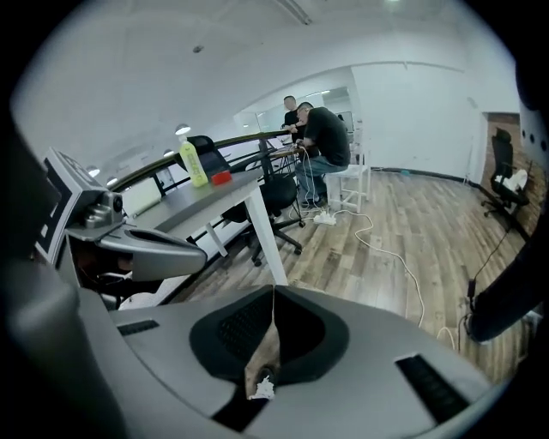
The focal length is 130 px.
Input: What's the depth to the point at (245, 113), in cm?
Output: Depth: 348.7 cm.
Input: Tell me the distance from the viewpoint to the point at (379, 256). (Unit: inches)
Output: The depth is 29.6 in.
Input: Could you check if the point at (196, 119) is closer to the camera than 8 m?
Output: yes
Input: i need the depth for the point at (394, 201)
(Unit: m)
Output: 1.197 m from the camera.
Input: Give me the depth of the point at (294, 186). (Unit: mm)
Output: It's 927 mm away.
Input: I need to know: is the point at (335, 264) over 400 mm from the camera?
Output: yes
